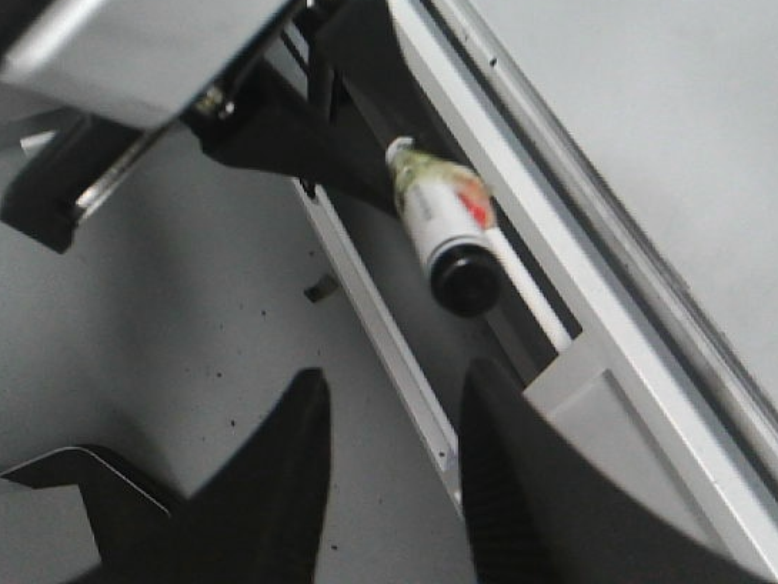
- In the real world, how wide is the black cap @ column 464, row 280?
- 0.013 metres wide.
- What's the range from the camera to the black cap @ column 464, row 280?
- Somewhere near 0.135 metres.
